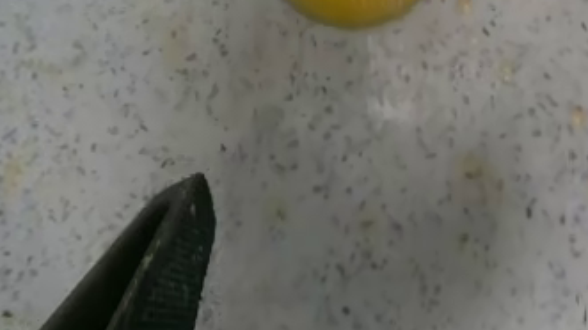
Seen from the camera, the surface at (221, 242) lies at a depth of 218 millimetres.
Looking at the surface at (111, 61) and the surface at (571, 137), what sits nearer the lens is the surface at (571, 137).
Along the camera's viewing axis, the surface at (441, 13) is 221 millimetres out.
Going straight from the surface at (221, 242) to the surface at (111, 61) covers 85 millimetres.
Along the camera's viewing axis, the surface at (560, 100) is 204 millimetres out.
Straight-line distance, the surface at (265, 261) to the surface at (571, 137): 122 millimetres.
